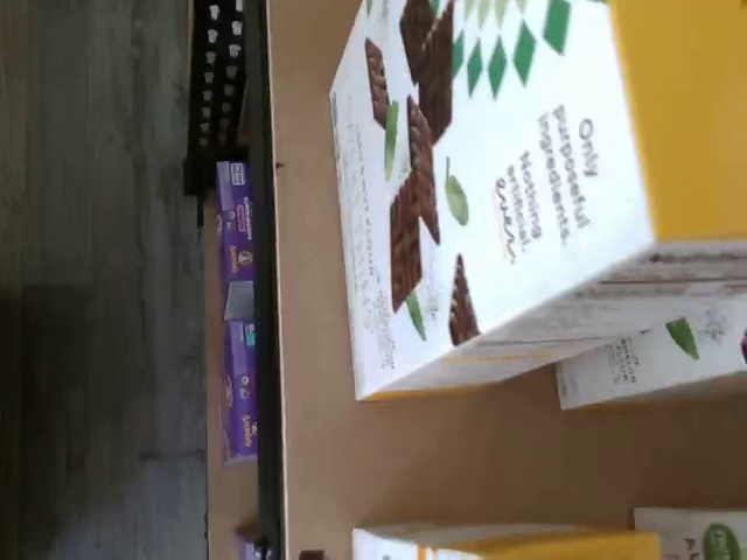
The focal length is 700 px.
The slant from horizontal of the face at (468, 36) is 88°.
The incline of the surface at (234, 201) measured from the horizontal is 4°.
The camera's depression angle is 68°.
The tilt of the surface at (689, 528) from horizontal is 88°.
